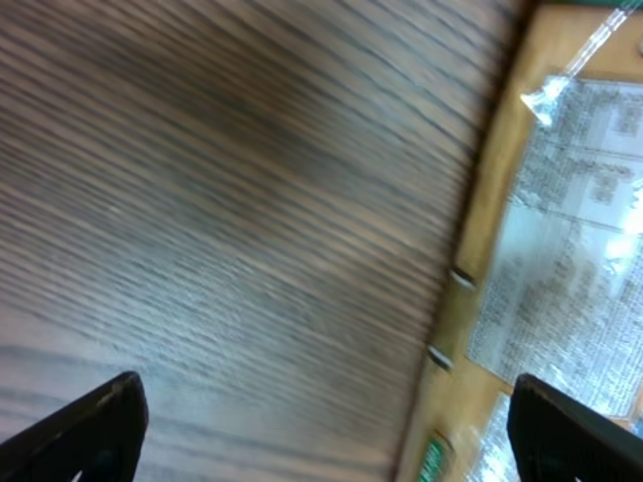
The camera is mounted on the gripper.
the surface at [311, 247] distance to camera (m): 0.138
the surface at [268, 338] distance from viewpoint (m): 0.146
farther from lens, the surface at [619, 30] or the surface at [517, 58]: surface at [517, 58]
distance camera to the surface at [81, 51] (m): 0.117
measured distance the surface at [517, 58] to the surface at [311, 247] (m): 0.081
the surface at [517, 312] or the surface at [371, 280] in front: surface at [517, 312]
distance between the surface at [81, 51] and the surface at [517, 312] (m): 0.136
